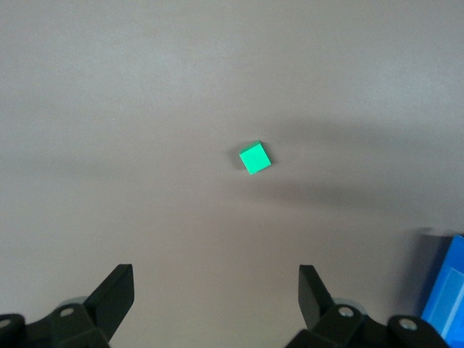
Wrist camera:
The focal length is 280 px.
How wide is the green cube, so I know how far to open the claw in mm? -> ~35 mm
How far is the green cube from me, looking through this camera in mm? -> ~401 mm
